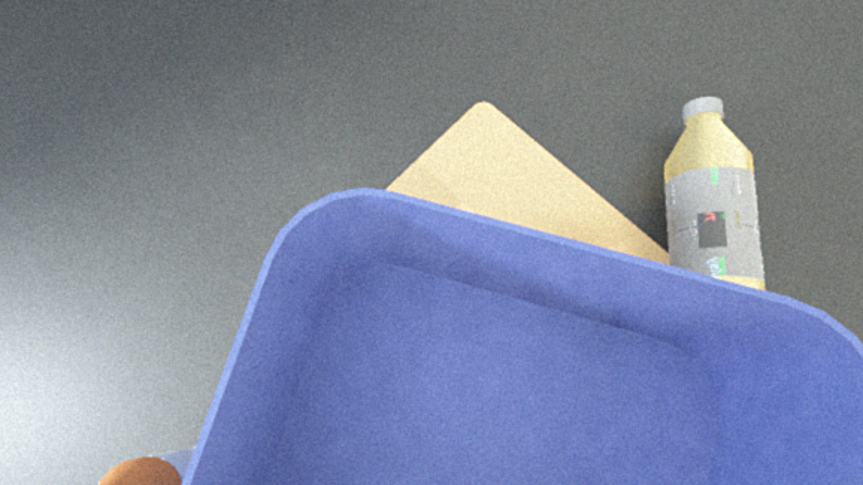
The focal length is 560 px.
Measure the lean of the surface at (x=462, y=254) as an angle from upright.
0°.
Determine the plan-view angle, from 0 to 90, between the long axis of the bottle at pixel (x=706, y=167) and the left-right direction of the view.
88°.
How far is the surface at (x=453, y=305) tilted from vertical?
90°.
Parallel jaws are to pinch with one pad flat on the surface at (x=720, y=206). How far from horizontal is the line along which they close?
77°.
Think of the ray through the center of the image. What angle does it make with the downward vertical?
16°.
